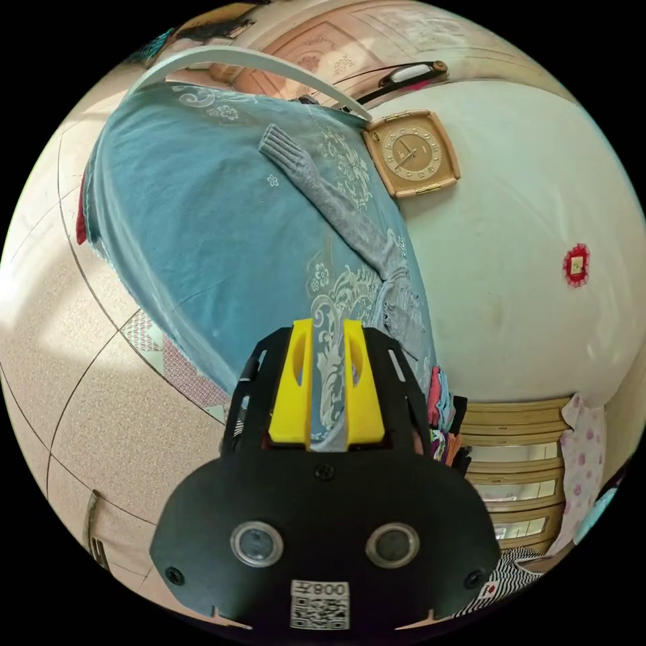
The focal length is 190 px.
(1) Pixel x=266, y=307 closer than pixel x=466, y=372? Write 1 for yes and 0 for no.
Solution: 1
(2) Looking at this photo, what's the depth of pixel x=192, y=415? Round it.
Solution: 33 inches
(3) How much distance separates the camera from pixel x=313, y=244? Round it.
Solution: 18 inches
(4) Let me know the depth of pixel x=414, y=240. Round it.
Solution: 53 inches
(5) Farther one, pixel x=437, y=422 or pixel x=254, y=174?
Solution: pixel x=437, y=422
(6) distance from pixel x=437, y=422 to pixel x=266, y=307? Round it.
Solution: 84 inches
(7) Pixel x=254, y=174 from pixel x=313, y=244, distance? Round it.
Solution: 9 inches
